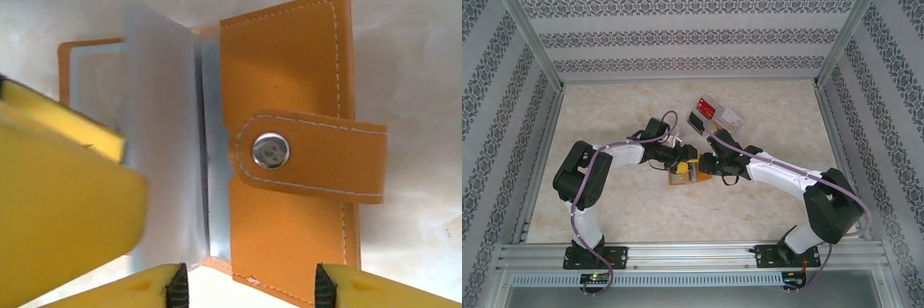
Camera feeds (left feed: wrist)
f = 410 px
### sideways move needed to align with the tab clasp seen at (316, 155)?
right by 0.7 inches

### What's the remaining forward stroke to the tab clasp seen at (316, 155)?
1.2 inches

### how far sideways is the grey-blue sleeves seen at (161, 135) from the tool tip
left by 1.3 inches

### Where is the tab clasp seen at (316, 155) vertically relative to where my hand is pointing, in the wrist camera image?
up by 0.7 inches

### After a 3 inches push forward along its pointing axis, is the end effector still shy of the grey-blue sleeves seen at (161, 135)? Answer yes or no.
no

